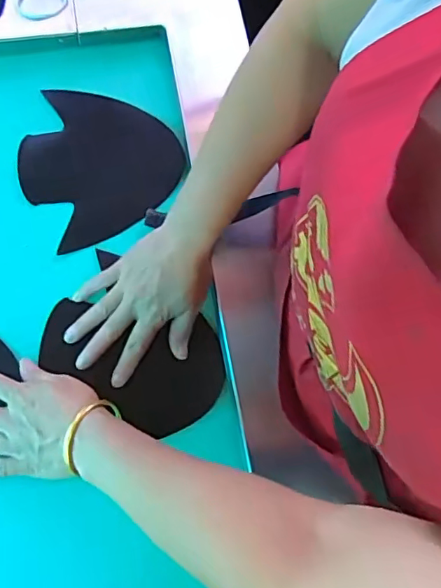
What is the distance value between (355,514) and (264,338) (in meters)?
0.32

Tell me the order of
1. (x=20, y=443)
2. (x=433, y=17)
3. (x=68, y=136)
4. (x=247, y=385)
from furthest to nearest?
(x=247, y=385), (x=68, y=136), (x=20, y=443), (x=433, y=17)

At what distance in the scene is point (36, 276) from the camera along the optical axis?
20.46 inches

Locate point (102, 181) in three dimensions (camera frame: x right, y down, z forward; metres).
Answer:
(-0.140, -0.133, 0.572)

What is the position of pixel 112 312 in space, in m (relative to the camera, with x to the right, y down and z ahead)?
(-0.111, 0.017, 0.504)

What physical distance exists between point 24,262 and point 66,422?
184 mm

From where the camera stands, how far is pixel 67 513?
1.529ft

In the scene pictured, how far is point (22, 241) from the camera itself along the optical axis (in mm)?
524

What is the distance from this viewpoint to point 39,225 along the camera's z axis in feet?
1.74

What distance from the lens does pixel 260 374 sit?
62.1 cm

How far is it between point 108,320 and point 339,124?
326 millimetres

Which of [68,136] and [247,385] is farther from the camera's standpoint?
[247,385]

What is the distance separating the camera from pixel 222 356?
1.732ft

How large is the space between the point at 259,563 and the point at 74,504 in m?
0.23

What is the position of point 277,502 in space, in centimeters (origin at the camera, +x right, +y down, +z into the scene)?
(3.0, 12.2, 32.8)

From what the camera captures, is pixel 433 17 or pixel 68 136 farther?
pixel 68 136

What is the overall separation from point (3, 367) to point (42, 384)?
0.191 ft

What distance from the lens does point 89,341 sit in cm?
50.4

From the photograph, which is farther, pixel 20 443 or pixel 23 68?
pixel 23 68

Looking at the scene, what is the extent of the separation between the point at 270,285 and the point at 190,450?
21.4cm

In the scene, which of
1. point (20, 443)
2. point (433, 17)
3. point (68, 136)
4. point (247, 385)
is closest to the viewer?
point (433, 17)

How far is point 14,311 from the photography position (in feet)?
1.67

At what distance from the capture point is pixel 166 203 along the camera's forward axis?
55.4 centimetres
